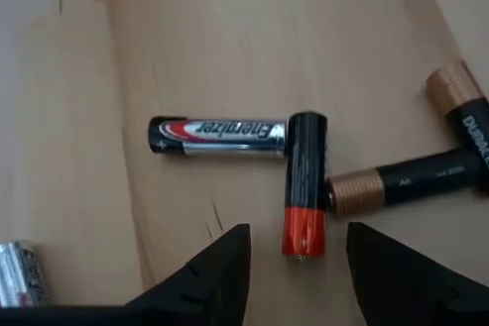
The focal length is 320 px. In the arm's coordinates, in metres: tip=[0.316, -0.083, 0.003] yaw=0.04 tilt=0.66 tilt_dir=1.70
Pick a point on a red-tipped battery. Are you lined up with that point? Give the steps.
Red-tipped battery: pixel (305, 185)
Spot straight below the gripper: (300, 237)
Gap right in the picture ≈ 0.002 m
Gap up in the picture ≈ 0.016 m
Picture right, in the arm's axes = (cos(yaw), sin(yaw)) = (cos(0.04), sin(0.04)) = (0.999, 0.040)
Picture up, in the arm's axes = (-sin(yaw), cos(yaw)) = (-0.040, 0.999)
Move = gap right * picture right + gap up * picture up = 0.002 * (0.999, 0.040) + 0.016 * (-0.040, 0.999) = (0.001, 0.016) m
Goal = tip + move = (0.316, -0.083) + (0.001, 0.016) = (0.317, -0.067) m
Distance to move = sqrt(0.001^2 + 0.016^2) = 0.016 m
Lined up (within 0.02 m)? 0.016 < 0.02, so yes
